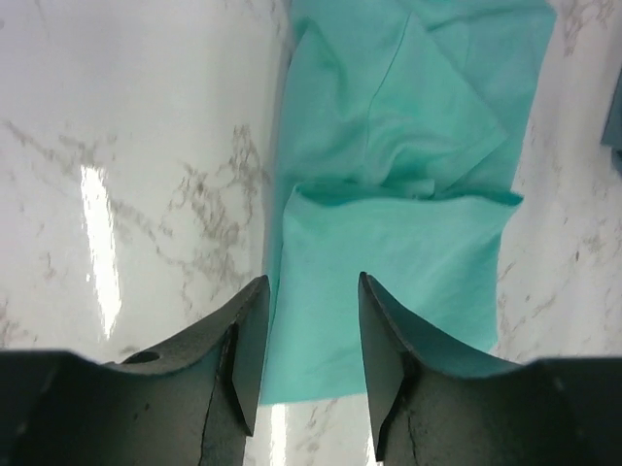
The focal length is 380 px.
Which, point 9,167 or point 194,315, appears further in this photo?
point 194,315

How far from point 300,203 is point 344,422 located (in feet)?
0.84

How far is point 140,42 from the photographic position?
0.24 m

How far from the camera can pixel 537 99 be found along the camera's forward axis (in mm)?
356

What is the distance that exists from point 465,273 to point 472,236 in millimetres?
39

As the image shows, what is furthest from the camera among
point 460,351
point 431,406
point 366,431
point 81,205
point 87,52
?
point 366,431

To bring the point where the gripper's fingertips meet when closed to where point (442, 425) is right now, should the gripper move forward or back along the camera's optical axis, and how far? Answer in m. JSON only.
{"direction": "back", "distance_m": 0.092}

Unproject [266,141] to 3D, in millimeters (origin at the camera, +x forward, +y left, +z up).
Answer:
(283, 37, 69)

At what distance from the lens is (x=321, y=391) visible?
34.9cm

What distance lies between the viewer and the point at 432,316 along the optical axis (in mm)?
367

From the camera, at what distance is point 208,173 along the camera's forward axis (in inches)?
10.85

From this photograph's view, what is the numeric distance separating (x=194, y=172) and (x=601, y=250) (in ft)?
1.54

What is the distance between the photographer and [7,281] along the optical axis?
0.828 ft

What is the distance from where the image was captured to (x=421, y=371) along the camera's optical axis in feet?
0.20

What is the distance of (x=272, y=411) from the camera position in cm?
35.8

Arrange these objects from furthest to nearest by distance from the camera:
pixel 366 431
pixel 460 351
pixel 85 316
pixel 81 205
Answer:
pixel 366 431 > pixel 85 316 > pixel 81 205 > pixel 460 351

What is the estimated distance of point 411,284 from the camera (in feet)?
1.12

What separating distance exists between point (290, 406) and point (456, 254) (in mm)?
213

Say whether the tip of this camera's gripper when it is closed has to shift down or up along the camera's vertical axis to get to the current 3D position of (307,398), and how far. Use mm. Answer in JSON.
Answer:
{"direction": "down", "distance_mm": 131}

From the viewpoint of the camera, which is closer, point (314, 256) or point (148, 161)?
point (148, 161)

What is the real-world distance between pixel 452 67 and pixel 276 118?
14.4 centimetres

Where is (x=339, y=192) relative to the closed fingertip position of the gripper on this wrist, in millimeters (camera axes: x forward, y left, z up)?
(127, -19, 49)

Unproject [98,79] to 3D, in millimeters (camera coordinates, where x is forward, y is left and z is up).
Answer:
(237, 137, 98)

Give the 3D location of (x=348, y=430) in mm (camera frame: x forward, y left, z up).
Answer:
(399, -34, -207)

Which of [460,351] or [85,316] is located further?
[85,316]

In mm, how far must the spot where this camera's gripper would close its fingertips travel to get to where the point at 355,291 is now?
177

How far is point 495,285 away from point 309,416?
0.23 m
